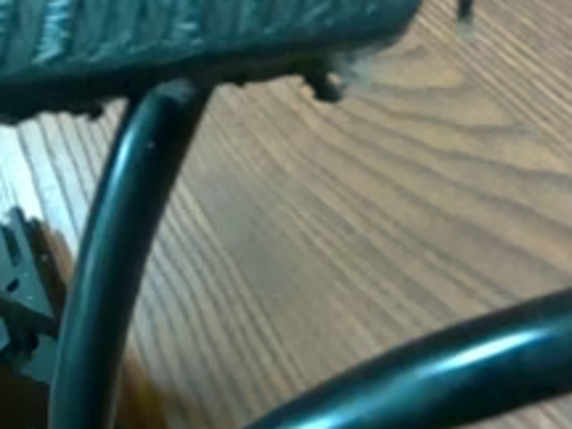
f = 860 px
What is the distance between the camera and the surface at [568, 125]? A rough figure will do.
Around 33 centimetres.
The surface at [48, 184] is how far from the camera? A rough figure will do.
About 48 centimetres.
Tell me the depth offset from the surface at [570, 43] to the surface at [239, 131]. A rough figure will do.
7 centimetres farther.
